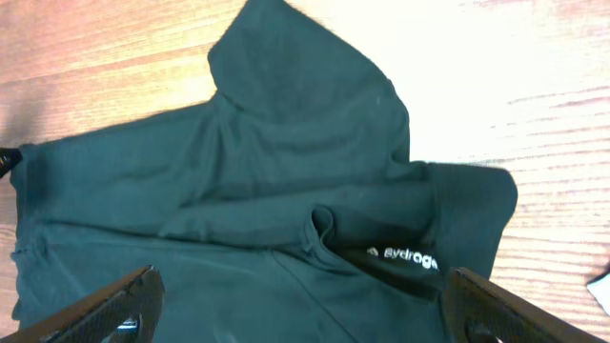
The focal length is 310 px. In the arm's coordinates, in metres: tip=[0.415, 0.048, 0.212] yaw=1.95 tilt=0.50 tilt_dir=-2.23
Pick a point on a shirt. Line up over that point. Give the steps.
Shirt: at (267, 191)
Where the gripper would land: (362, 205)
Offset right in the image: about -0.103 m
Offset up in the image: about 0.012 m
Image right, in the arm's axes = (cos(yaw), sin(yaw)) = (cos(1.95), sin(1.95)) = (-0.370, 0.929)
Image up, in the arm's axes = (-sin(yaw), cos(yaw)) = (-0.929, -0.370)
Move = offset right * image right + offset up * image up = -0.103 * (-0.370, 0.929) + 0.012 * (-0.929, -0.370) = (0.027, -0.100) m
New position = tip + move = (0.415, 0.048) + (0.027, -0.100) = (0.442, -0.052) m
Distance to move = sqrt(0.027^2 + (-0.100)^2) = 0.104 m
Already lined up (within 0.02 m)? 0.104 >= 0.02, so no
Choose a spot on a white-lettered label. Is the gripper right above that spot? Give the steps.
White-lettered label: at (405, 257)
Where the gripper would land: (362, 205)
Offset right in the image: about 0.038 m
Offset up in the image: about -0.039 m
Image right, in the arm's axes = (cos(yaw), sin(yaw)) = (cos(1.95), sin(1.95)) = (-0.370, 0.929)
Image up, in the arm's axes = (-sin(yaw), cos(yaw)) = (-0.929, -0.370)
Move = offset right * image right + offset up * image up = 0.038 * (-0.370, 0.929) + (-0.039) * (-0.929, -0.370) = (0.022, 0.050) m
New position = tip + move = (0.415, 0.048) + (0.022, 0.050) = (0.437, 0.098) m
Distance to move = sqrt(0.022^2 + 0.050^2) = 0.055 m
Lined up (within 0.02 m)? 0.055 >= 0.02, so no
